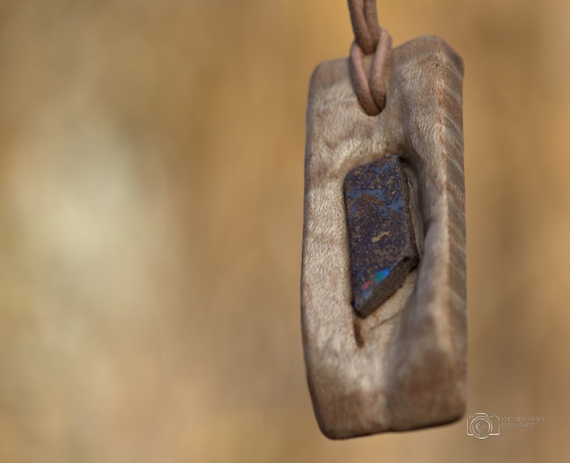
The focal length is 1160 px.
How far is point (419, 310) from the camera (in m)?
0.137
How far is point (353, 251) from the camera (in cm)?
14.7
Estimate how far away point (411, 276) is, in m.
0.145
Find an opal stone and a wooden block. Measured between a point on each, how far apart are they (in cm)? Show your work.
Opal stone: pixel (378, 231), depth ≈ 14.7 cm
Wooden block: pixel (432, 295), depth ≈ 13.6 cm
Difference across the image ≈ 0.9 cm
Depth difference = 14.7 − 13.6 = 1.1 cm
Distance = √(difference across the image² + depth difference²) = √(0.9² + 1.1²) = 1.4 cm
